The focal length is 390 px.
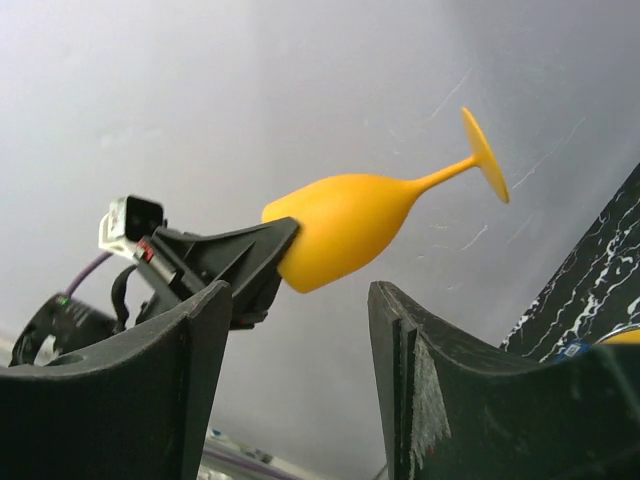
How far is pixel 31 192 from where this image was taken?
574mm

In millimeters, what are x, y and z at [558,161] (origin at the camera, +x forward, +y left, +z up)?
(651, -397, 137)

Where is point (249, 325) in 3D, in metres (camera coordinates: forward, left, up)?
(0.306, 0.055, -0.064)

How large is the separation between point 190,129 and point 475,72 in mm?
439

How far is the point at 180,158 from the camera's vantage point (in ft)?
1.914

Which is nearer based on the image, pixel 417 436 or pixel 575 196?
pixel 417 436

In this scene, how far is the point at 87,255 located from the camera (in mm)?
606

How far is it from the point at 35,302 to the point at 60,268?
0.071 meters

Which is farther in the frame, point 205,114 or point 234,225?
point 234,225

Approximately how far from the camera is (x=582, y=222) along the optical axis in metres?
0.668

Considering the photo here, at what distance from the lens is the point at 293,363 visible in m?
0.691

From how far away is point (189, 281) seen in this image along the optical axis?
28.6 centimetres

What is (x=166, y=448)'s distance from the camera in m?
0.082

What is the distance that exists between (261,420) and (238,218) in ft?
1.231

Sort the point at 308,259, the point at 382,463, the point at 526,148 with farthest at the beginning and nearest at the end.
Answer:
the point at 382,463
the point at 526,148
the point at 308,259

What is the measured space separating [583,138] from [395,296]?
694 millimetres

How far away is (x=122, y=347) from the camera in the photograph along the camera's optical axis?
0.081 m
